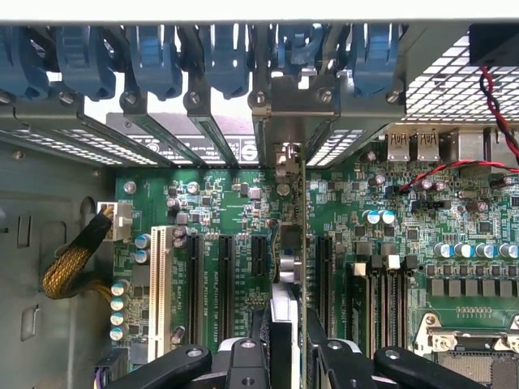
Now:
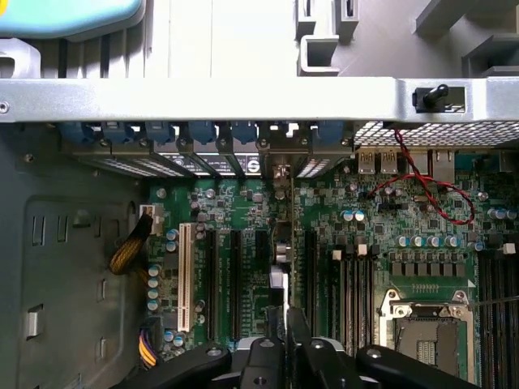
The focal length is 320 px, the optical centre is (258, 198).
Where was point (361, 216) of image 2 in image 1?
[390, 218]
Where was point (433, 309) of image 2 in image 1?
[486, 341]
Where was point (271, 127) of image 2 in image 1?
[272, 74]
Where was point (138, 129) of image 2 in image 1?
[56, 77]
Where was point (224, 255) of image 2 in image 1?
[210, 268]
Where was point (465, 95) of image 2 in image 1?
out of view
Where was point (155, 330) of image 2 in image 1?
[118, 367]
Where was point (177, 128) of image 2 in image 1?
[120, 75]
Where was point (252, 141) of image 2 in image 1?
[242, 94]
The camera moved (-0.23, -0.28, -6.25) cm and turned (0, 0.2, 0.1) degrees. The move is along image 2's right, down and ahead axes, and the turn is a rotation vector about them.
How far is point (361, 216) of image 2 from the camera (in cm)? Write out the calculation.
Same point in image 1: (390, 218)
Lens distortion: small
Without the rotation = (390, 218) rotated by (0, -0.2, -0.1) degrees = (389, 218)
Disparity in x = 389 - 361 = 28 px
Pixels from centre = 389 - 258 = 131 px
Depth = (focal length · move right - pixels from centre · move ahead) / disparity = (320 · (-0.23) - 131 · (-6.25)) / 28 = (-73.6 - (-818.75)) / 28 = 745.15 / 28 = 26.6 cm
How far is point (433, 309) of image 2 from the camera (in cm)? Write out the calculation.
Same point in image 1: (486, 341)
Lens distortion: small
Without the rotation = (486, 341) rotated by (0, -0.2, -0.1) degrees = (485, 340)
Disparity in x = 485 - 433 = 52 px
Pixels from centre = 485 - 258 = 227 px
Depth = (focal length · move right - pixels from centre · move ahead) / disparity = (320 · (-0.23) - 227 · (-6.25)) / 52 = (-73.6 - (-1418.75)) / 52 = 1345.15 / 52 = 25.9 cm
